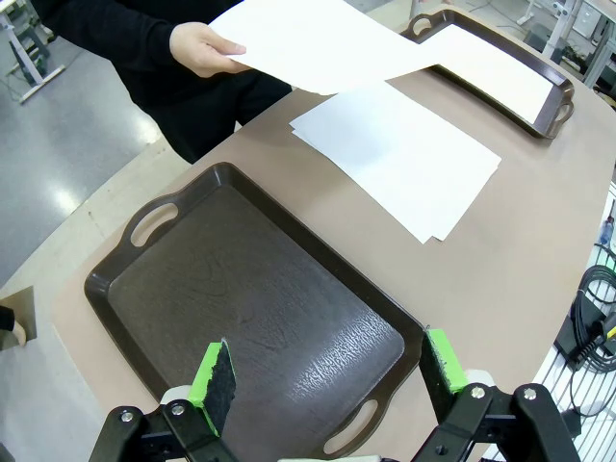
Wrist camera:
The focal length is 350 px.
What's the distance to the surface at (65, 426) from the camera position? Measure in millimeters. 1100 millimeters
Distance of the surface at (418, 30) from the lens? Measure in millimeters. 690 millimeters
Please estimate how far the surface at (65, 426) lies from the surface at (91, 39). Measure in millimeters. 1536 millimeters
what is the distance from camera to the surface at (46, 79) minus the distance to the surface at (91, 39)
Measure in millimeters. 1753 millimeters
What distance is there between the surface at (418, 30) and the surface at (46, 79)? Measure in millimeters. 3037 millimeters
Which is at less depth: the surface at (35, 412) or the surface at (480, 82)? The surface at (480, 82)
